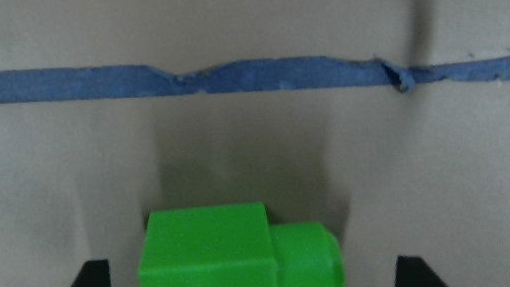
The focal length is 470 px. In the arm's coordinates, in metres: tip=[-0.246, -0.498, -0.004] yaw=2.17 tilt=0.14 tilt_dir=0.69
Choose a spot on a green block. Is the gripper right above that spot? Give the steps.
Green block: at (228, 272)
Where the gripper would land: (250, 269)
Offset right in the picture ~ -0.009 m
Offset up in the picture ~ 0.019 m
Picture right, in the arm's axes = (cos(yaw), sin(yaw)) = (cos(2.17), sin(2.17)) = (-0.564, 0.826)
Picture up, in the arm's axes = (-sin(yaw), cos(yaw)) = (-0.826, -0.564)
Move = offset right * picture right + offset up * picture up = -0.009 * (-0.564, 0.826) + 0.019 * (-0.826, -0.564) = (-0.011, -0.018) m
New position = tip + move = (-0.246, -0.498) + (-0.011, -0.018) = (-0.257, -0.516) m
Length of the move = sqrt((-0.011)**2 + (-0.018)**2) = 0.021 m
Lined up (within 0.02 m)? 0.021 >= 0.02, so no
